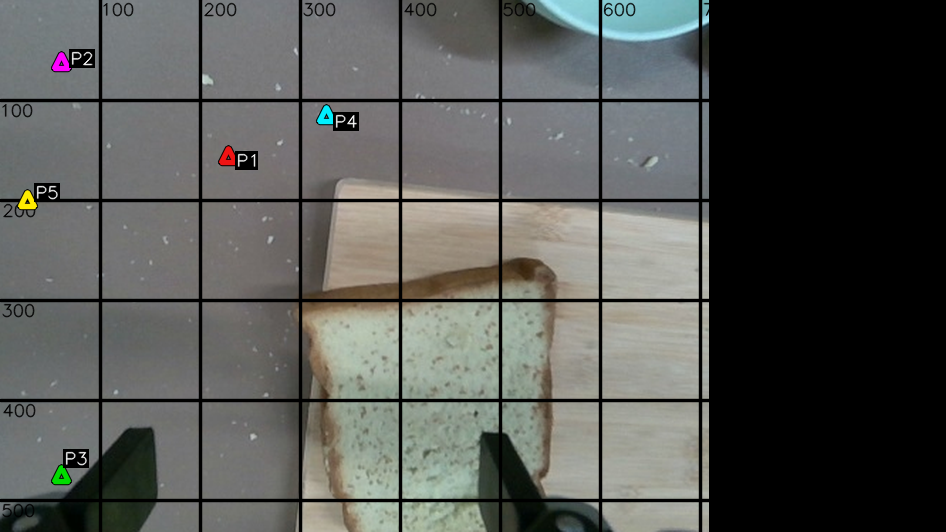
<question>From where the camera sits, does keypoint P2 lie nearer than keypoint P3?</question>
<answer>Yes.</answer>
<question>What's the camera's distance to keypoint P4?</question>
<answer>243 mm.</answer>
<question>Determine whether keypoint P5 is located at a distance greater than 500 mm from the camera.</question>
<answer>No.</answer>
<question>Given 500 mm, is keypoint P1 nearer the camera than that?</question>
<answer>Yes.</answer>
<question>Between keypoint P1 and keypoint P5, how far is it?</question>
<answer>91 mm.</answer>
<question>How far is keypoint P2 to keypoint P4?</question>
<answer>113 mm.</answer>
